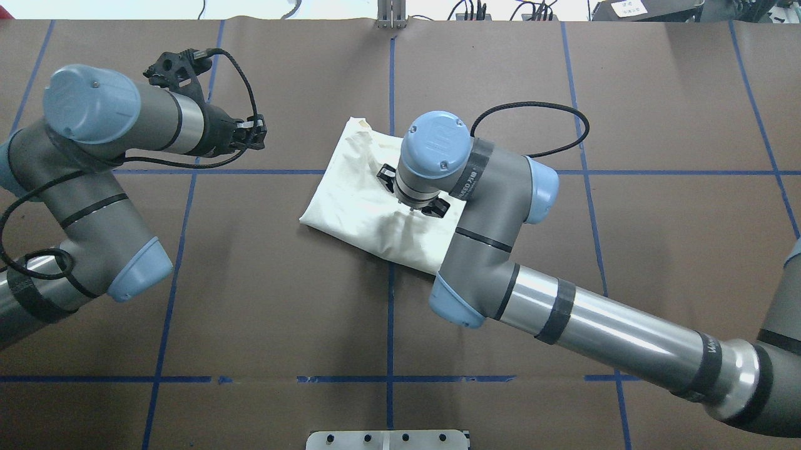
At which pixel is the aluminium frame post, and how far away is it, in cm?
(391, 14), 99.1 cm
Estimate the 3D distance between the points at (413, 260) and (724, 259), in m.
0.597
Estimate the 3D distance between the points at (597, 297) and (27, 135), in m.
0.649
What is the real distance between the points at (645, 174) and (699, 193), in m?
0.110
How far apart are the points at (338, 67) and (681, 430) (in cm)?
96.7
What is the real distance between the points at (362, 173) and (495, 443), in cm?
54.3
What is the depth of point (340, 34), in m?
1.026
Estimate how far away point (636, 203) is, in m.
0.884
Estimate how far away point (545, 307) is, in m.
0.501
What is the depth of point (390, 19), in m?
1.000
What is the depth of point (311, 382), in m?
0.755
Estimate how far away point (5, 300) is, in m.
0.461
